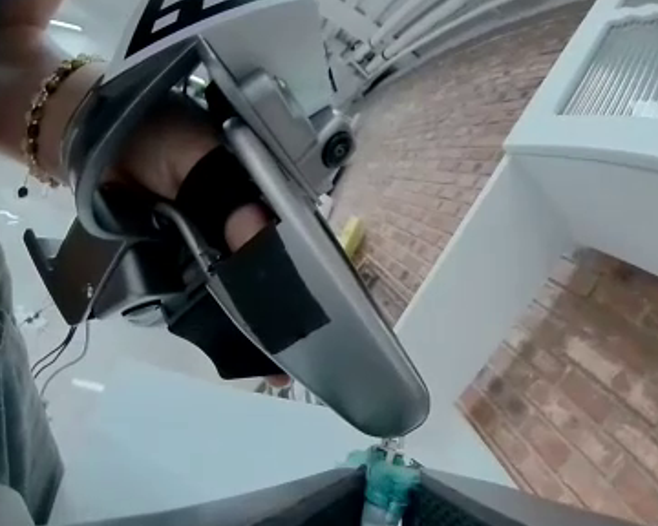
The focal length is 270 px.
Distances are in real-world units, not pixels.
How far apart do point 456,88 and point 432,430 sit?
5.450 feet

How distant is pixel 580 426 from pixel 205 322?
562mm

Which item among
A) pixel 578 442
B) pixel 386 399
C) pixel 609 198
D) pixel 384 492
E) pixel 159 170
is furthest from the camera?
pixel 578 442

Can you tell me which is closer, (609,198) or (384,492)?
(384,492)

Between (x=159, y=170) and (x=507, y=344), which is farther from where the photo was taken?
(x=507, y=344)

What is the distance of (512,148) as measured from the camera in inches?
13.24

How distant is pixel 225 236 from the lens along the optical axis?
0.101m

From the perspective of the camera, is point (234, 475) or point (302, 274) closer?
point (302, 274)

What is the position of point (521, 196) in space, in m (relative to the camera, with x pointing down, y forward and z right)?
(-0.119, 0.366, 0.286)

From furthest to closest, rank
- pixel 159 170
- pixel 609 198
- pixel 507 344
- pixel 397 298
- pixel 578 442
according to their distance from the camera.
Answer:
pixel 397 298, pixel 507 344, pixel 578 442, pixel 609 198, pixel 159 170

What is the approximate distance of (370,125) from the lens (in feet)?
8.395

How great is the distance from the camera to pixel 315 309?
3.38 inches

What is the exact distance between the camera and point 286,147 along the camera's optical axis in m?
0.122

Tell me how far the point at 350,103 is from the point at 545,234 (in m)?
4.002

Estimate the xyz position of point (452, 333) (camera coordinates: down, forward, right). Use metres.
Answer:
(0.115, 0.425, 0.209)

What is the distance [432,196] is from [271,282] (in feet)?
3.627

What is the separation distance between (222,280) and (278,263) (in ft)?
0.065

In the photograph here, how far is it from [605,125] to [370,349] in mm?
355

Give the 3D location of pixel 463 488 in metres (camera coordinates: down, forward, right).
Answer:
(0.059, 0.050, 0.034)

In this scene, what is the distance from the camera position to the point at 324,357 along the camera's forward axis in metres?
0.088

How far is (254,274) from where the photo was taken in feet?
0.288

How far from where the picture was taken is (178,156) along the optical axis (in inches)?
4.12

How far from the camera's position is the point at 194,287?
0.459ft
